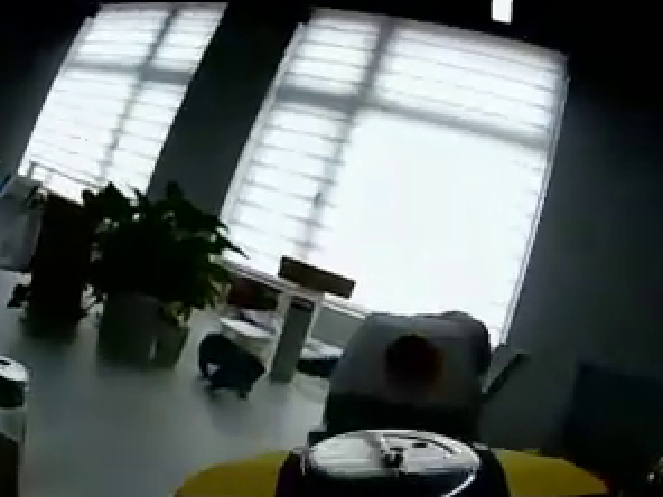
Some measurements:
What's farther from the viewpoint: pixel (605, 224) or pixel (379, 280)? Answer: pixel (379, 280)
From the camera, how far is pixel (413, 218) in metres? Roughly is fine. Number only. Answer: 2.5
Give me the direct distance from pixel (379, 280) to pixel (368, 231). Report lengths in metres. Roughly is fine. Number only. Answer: 0.3
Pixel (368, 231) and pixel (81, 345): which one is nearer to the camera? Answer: pixel (81, 345)
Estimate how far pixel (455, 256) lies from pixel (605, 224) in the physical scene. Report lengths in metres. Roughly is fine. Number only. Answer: 0.8
